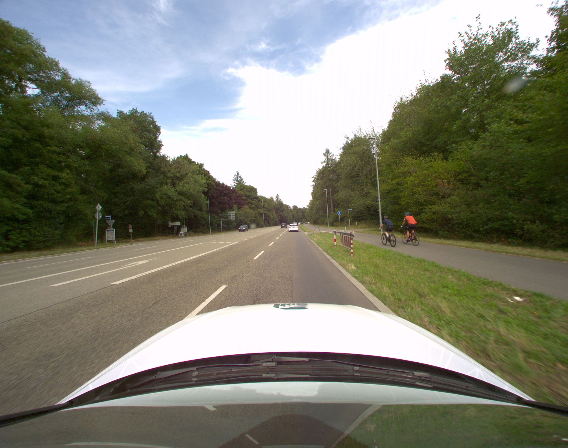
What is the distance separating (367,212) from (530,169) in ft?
99.7

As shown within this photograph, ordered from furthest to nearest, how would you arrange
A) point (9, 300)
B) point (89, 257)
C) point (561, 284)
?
point (89, 257)
point (9, 300)
point (561, 284)

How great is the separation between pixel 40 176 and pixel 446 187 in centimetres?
2899

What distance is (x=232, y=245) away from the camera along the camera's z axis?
53.3 ft

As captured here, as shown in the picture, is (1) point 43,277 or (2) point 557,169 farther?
(2) point 557,169

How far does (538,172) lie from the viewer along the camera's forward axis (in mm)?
7977

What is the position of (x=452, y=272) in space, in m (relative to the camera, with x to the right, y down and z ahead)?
(4.47, 1.34, 5.76)

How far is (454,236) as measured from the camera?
11.5m

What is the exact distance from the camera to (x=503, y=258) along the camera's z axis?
6723 mm

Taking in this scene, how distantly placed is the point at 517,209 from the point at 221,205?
57246 mm

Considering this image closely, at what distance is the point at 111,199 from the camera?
1206 inches

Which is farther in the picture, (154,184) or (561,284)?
(154,184)

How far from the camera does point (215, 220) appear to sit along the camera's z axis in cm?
5430

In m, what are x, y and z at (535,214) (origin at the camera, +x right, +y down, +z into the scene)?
(9.04, -0.30, 7.78)

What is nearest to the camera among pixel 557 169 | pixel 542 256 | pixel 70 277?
pixel 542 256

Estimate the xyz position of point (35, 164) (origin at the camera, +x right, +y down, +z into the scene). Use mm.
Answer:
(-20753, -4719, 17465)

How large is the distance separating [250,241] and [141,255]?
28.7 ft

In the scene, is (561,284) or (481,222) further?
(481,222)

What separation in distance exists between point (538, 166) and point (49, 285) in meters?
16.8

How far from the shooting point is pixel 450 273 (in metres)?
5.78

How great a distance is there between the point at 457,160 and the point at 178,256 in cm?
1669

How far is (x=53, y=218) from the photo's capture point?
2035 cm

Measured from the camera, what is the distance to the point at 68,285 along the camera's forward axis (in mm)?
6014
